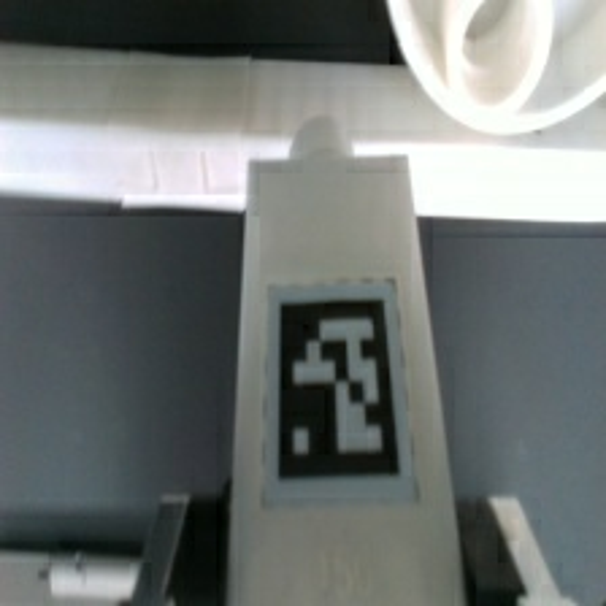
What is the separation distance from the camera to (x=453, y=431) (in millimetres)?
295

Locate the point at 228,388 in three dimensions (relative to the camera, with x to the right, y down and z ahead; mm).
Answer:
(-52, 33, 279)

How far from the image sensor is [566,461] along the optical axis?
304mm

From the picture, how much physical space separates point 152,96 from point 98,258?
3.46 inches

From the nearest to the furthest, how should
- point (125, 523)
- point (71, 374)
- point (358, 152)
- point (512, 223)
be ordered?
1. point (358, 152)
2. point (512, 223)
3. point (71, 374)
4. point (125, 523)

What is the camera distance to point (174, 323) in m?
0.25

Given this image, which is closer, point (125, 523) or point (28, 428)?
point (28, 428)

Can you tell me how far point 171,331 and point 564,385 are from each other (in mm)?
243

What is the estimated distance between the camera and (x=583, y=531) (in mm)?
346

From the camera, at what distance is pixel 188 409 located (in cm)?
29.0

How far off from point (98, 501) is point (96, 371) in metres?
0.09

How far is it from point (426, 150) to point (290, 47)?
0.06m

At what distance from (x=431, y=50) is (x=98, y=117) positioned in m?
0.13

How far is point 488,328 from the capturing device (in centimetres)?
24.9

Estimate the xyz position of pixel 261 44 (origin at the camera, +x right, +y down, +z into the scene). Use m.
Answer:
(-0.019, -0.059, 0.178)

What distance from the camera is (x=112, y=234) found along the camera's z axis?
22.6cm

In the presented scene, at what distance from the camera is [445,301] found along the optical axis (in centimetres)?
24.0

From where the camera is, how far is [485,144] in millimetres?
161

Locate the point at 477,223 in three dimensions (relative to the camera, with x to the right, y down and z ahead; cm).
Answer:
(8.5, -2.1, 21.5)

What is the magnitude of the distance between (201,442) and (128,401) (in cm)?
5.2

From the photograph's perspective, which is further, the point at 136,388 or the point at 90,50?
the point at 136,388

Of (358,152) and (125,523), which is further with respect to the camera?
(125,523)

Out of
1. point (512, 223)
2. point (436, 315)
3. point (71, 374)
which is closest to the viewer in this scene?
point (512, 223)
